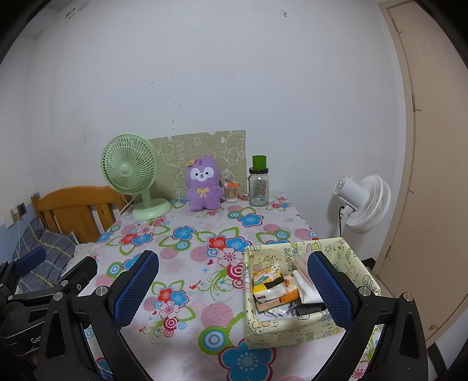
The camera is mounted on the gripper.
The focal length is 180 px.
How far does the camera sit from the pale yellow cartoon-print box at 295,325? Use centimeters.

16.1 cm

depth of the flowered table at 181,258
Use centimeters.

42.9 cm

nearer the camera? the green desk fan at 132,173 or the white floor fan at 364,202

The green desk fan

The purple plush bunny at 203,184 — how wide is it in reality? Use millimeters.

135 mm

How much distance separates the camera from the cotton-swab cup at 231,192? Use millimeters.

727 mm

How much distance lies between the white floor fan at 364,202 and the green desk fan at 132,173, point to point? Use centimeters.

93.0 cm

